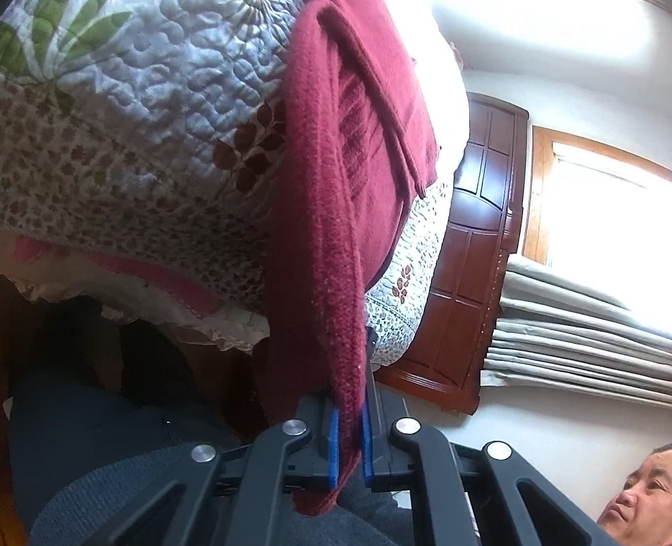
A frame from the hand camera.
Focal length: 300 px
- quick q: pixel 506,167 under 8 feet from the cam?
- yep
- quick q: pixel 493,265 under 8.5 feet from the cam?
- yep
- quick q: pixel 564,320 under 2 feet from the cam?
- nope
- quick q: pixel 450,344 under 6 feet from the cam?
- yep
